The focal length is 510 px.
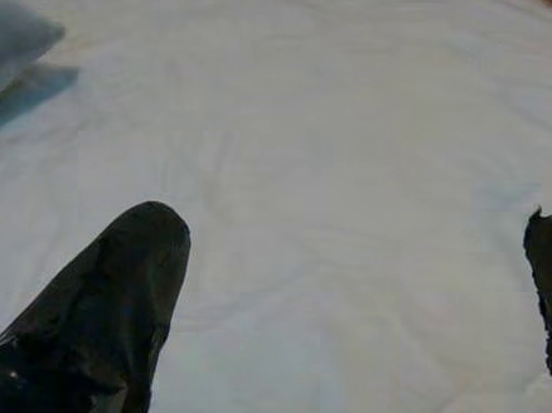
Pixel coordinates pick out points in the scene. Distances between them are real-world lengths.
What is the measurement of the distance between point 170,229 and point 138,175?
346 mm

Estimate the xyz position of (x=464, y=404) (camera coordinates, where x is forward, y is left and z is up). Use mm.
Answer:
(284, -106, -112)

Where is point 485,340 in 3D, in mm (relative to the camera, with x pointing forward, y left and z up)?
(302, -127, -81)

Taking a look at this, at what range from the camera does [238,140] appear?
46.1cm

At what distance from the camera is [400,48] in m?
0.57

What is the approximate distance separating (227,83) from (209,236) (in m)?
0.22

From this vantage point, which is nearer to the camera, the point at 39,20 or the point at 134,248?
the point at 134,248

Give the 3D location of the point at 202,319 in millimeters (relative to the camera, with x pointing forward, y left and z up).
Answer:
(331, 46, -71)

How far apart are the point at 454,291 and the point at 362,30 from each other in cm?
39.5

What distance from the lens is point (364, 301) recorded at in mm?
328

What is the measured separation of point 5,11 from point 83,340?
0.50 metres

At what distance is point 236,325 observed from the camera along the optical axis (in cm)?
32.6

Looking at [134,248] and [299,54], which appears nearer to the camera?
[134,248]

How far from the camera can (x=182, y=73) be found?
0.56 meters

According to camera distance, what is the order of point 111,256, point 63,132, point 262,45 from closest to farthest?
point 111,256, point 63,132, point 262,45

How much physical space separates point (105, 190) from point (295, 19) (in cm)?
36.1

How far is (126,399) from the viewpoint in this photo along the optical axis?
0.07m

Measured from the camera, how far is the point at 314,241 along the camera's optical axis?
367 mm

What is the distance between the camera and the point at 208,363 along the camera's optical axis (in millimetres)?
313

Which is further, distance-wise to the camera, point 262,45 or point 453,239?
point 262,45

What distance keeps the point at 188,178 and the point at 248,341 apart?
0.530ft

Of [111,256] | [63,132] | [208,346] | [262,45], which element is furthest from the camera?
[262,45]

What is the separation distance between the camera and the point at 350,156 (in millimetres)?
433
